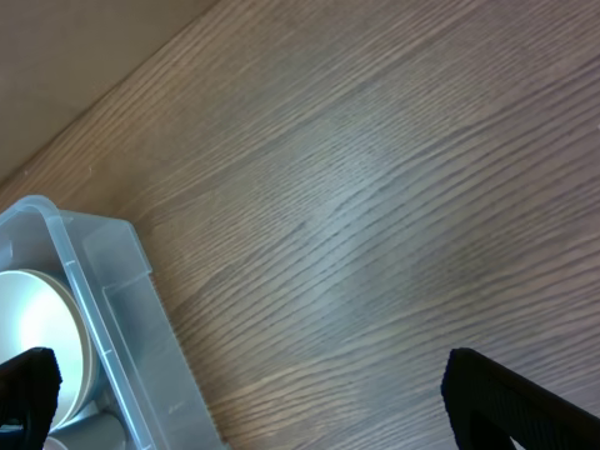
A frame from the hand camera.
[INFO] the white bowl seen at 21,316 L/R: left
[INFO] estimated depth of the white bowl seen at 21,316: 44.3 centimetres
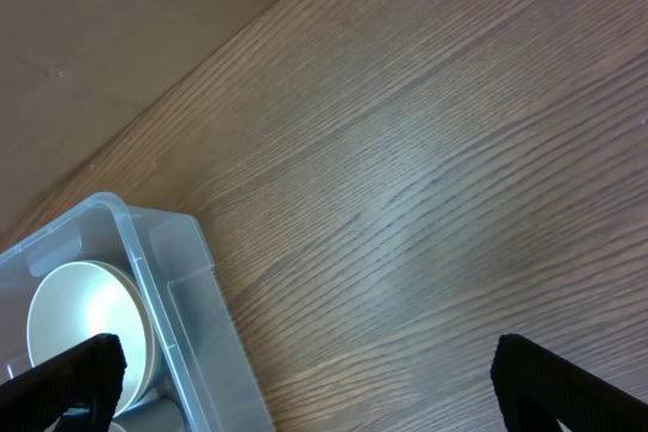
[INFO] the container seen at 147,240 L/R: left
[INFO] estimated depth of the container seen at 147,240: 36.0 centimetres
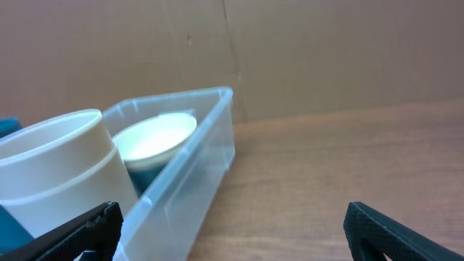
[INFO] the white bowl seen at 55,148 L/R: left
[INFO] estimated depth of the container seen at 163,220: 22.8 centimetres
